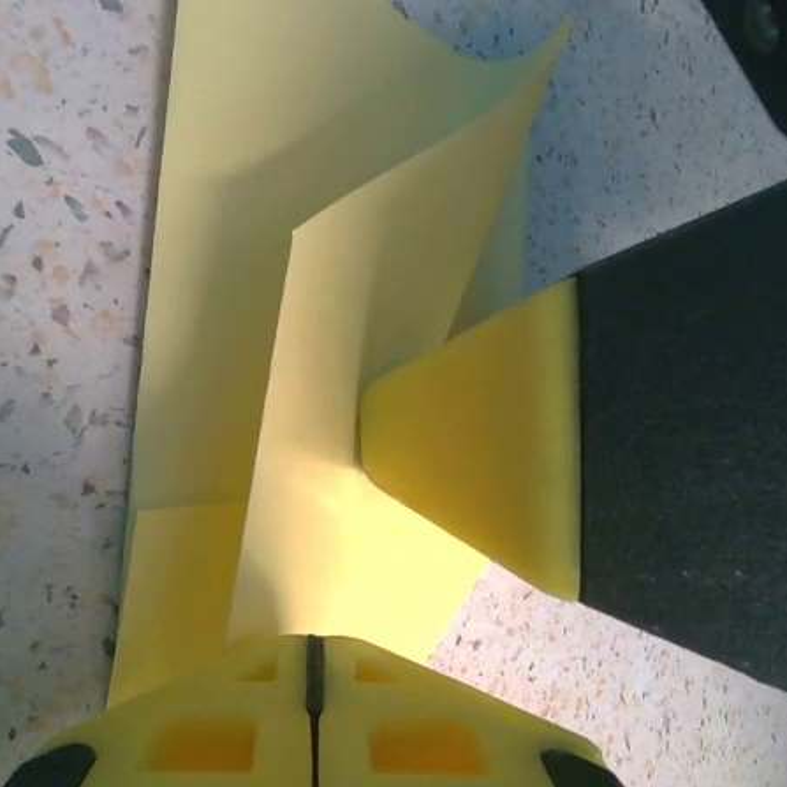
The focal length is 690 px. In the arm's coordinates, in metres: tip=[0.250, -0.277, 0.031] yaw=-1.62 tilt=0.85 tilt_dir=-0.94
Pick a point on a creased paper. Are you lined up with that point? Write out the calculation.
Creased paper: pixel (324, 353)
Spot straight below the gripper: (230, 639)
Offset right in the picture ≈ 0.010 m
Offset up in the picture ≈ 0.046 m
Picture right, in the arm's axes = (cos(yaw), sin(yaw)) = (cos(-1.62), sin(-1.62)) = (-0.049, -0.999)
Picture up, in the arm's axes = (-sin(yaw), cos(yaw)) = (0.999, -0.049)
Move = offset right · picture right + offset up · picture up = 0.010 · (-0.049, -0.999) + 0.046 · (0.999, -0.049) = (0.045, -0.012) m
Target = tip + move = (0.250, -0.277) + (0.045, -0.012) = (0.295, -0.289) m
Length of the move = √(0.045² + (-0.012)²) = 0.047 m
Lined up (within 0.02 m)? 0.047 ≥ 0.02, so no
